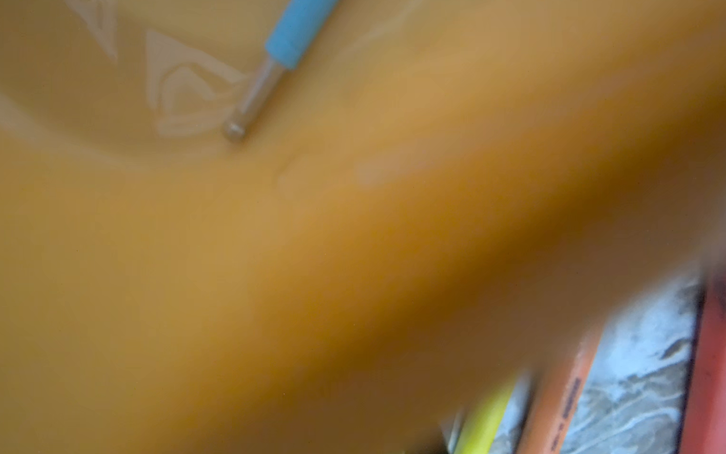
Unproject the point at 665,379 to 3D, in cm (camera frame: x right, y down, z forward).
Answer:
(10.4, 4.9, 10.0)

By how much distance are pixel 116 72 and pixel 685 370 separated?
0.179 m

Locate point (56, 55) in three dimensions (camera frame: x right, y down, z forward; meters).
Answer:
(-0.058, -0.031, 0.067)

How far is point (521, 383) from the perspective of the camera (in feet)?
0.317

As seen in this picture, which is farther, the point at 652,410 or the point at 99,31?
the point at 652,410

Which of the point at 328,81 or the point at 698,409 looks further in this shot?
the point at 698,409

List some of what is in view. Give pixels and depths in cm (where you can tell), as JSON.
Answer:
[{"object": "storage box", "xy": [288, 271]}, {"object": "blue hex key", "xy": [310, 4], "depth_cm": 6.3}]

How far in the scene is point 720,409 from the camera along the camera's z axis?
0.297 feet

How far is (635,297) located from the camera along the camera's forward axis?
8.8 centimetres

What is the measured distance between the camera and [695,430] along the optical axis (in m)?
0.099

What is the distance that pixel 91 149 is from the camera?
73 mm

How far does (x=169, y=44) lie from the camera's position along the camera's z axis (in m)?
0.068

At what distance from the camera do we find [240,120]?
7.2cm

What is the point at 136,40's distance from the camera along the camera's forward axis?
6.7 cm

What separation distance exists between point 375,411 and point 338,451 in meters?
0.013

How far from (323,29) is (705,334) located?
0.134 metres

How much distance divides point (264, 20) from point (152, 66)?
0.025 m

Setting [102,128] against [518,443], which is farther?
[518,443]
